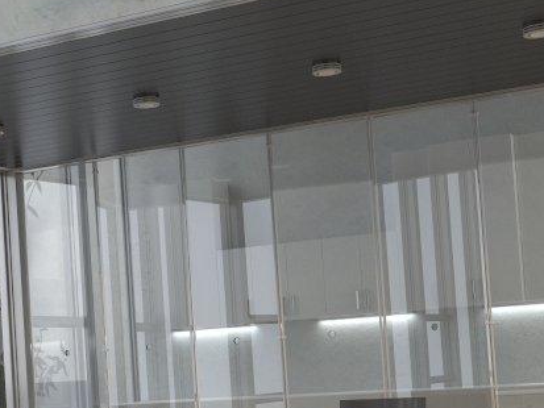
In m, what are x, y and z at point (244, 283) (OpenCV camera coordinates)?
(-0.18, 0.53, 7.76)

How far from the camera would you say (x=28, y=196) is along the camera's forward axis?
852 centimetres

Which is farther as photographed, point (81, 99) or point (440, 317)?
point (440, 317)

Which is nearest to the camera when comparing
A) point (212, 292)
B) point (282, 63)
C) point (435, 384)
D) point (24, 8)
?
point (24, 8)

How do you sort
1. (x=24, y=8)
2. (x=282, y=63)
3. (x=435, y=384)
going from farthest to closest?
(x=435, y=384) → (x=282, y=63) → (x=24, y=8)

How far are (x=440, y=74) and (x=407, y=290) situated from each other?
1.43m

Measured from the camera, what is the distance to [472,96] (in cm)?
731

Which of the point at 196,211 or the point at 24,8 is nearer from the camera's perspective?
the point at 24,8

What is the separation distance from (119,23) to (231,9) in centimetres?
49

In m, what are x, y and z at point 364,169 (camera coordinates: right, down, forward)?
(0.58, -0.21, 7.56)

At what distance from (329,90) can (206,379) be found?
223 cm

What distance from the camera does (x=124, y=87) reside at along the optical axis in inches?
249

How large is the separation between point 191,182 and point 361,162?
1200 millimetres

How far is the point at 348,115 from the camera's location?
298 inches

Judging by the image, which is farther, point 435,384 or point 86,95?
point 435,384

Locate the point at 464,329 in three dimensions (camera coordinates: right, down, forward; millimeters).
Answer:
(1158, 765, 7176)

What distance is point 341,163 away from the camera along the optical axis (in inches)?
300

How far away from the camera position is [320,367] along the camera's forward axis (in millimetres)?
7502

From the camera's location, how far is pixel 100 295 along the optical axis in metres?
8.14

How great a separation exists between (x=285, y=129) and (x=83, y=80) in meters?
1.99

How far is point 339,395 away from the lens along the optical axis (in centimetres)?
745

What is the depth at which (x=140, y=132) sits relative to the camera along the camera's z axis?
24.7 ft

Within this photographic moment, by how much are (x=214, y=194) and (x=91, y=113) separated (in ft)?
4.31
